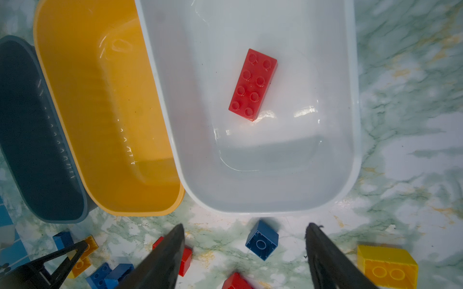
Would a person facing the camera see the long red lego at column 259, row 66 to the left of the yellow brick at column 388, row 265?

no

Someone behind the camera has a finger on the yellow brick at column 388, row 265. Should I tell them to slide it right or left to reach the long red lego at column 259, row 66?

left

With a dark bar growing down from the image's top, would the yellow brick at column 388, row 265 stay uncovered longer than the long red lego at column 259, row 66?

yes

